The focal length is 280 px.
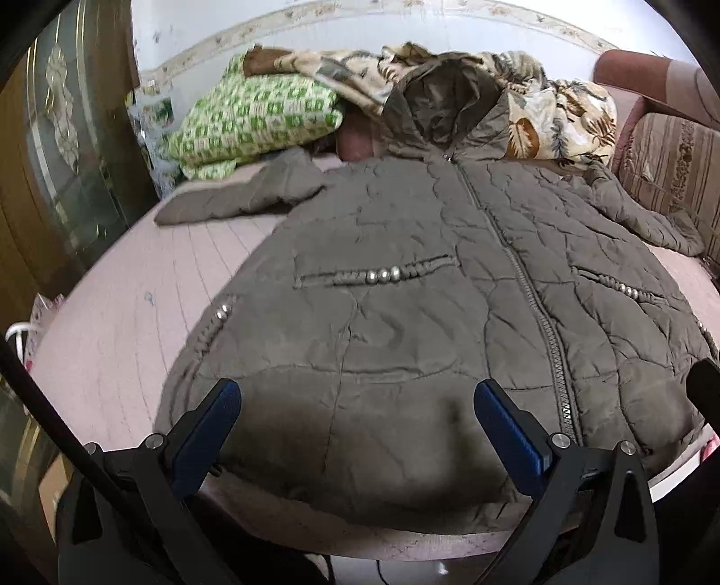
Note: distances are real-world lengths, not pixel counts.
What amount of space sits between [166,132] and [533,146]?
1.208 metres

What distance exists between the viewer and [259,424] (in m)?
0.133

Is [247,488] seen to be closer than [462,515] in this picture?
No

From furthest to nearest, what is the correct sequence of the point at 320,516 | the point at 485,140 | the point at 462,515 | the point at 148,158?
1. the point at 148,158
2. the point at 485,140
3. the point at 320,516
4. the point at 462,515

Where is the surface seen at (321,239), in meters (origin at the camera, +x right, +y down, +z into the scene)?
(-0.037, -0.062, 0.274)

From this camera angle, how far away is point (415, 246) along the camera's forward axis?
0.806ft

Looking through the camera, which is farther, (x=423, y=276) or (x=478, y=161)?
(x=478, y=161)

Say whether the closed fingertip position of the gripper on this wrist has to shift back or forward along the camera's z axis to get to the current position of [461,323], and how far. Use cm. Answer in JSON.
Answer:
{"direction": "forward", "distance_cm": 4.2}

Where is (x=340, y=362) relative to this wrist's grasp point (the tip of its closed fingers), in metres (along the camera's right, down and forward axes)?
(-0.010, 0.001, 0.028)

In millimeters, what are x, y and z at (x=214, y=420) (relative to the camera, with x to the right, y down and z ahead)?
(-52, 43, 84)

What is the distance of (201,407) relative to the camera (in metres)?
0.083

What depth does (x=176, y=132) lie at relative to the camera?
1.954 ft

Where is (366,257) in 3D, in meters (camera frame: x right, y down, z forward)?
(0.007, -0.038, 0.241)

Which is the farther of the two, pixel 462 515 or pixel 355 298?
pixel 355 298

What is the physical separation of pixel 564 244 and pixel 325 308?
0.268 meters

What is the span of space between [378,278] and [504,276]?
0.345 feet

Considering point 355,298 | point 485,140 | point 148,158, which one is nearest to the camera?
point 355,298

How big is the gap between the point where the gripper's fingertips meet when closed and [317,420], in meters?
0.034

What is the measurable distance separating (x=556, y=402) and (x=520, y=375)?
30mm

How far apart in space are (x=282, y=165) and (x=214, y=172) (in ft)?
1.178

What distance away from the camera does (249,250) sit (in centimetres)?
33.5

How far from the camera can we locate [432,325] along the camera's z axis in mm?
174

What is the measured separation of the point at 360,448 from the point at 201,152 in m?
0.804

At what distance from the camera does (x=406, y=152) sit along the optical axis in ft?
1.654

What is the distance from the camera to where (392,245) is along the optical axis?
9.94 inches

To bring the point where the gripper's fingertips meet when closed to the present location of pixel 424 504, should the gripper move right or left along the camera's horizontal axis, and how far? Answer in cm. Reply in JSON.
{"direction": "right", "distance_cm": 3.2}

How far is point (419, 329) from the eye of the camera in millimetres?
173
